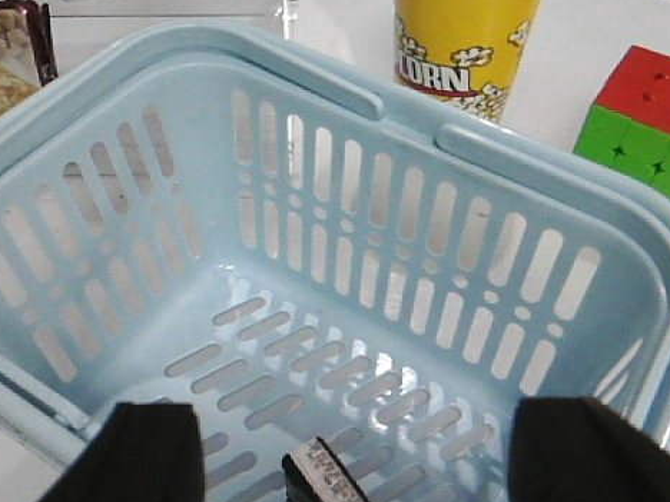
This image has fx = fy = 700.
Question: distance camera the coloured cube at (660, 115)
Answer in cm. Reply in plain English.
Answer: I'd say 48.5 centimeters.

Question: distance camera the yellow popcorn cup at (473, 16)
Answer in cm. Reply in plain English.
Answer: I'd say 46.3 centimeters.

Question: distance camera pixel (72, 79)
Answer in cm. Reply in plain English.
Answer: I'd say 35.3 centimeters.

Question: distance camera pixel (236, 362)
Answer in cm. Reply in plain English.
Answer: I'd say 45.6 centimeters.

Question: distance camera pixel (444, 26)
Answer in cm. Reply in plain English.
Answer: I'd say 47.6 centimeters.

